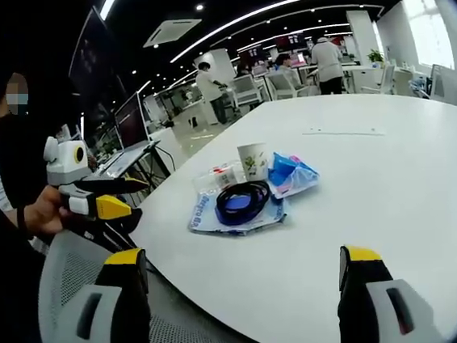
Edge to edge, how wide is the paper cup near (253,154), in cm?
5.9 centimeters.
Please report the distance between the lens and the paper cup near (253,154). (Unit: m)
0.359 meters.
